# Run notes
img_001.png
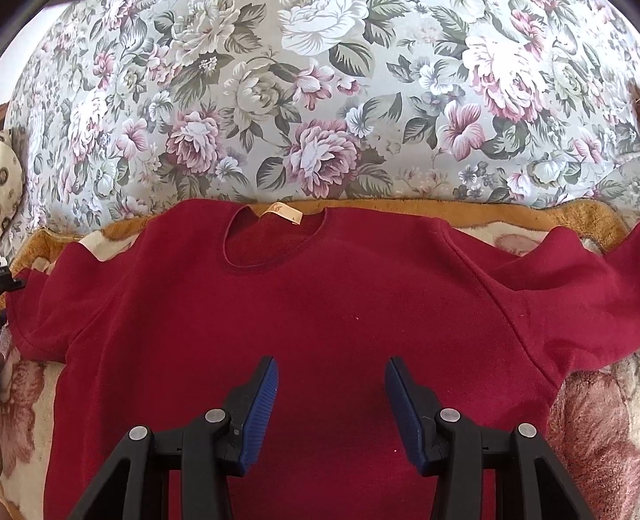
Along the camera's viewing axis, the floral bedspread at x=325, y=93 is 24.6 centimeters out.
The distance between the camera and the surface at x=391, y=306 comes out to 15.1 centimeters.
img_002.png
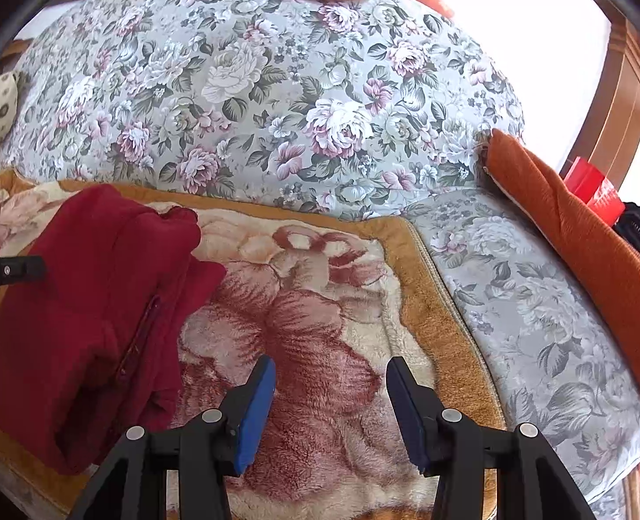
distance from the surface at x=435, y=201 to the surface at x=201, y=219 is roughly 40.0 centimeters
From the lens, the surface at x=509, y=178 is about 37.3 centimeters away.
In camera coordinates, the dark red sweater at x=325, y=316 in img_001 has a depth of 15.8 centimeters.
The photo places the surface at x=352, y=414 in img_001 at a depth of 11.3 centimeters.
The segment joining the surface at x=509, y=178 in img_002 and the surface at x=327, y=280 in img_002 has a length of 36.9 centimeters.
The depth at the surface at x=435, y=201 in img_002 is 46.3 centimeters.
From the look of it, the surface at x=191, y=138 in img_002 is 40.3 centimeters from the camera.
